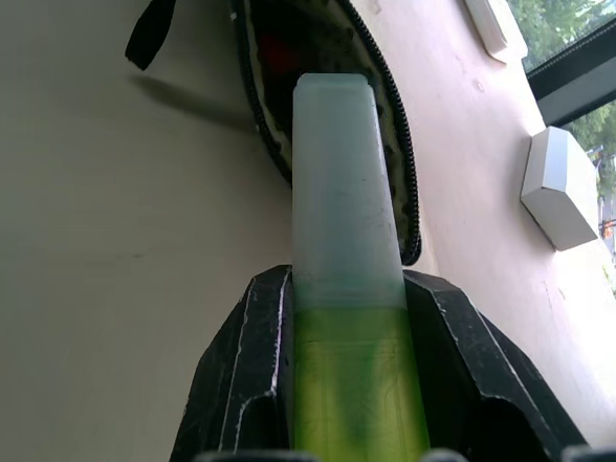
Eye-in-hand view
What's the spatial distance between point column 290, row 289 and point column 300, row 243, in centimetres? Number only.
1.2
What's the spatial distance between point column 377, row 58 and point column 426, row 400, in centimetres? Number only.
12.8
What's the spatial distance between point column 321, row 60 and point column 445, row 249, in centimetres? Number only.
17.5
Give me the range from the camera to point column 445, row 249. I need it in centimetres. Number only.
29.2
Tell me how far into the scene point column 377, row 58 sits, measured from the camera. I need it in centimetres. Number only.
15.7
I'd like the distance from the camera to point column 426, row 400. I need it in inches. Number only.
2.9
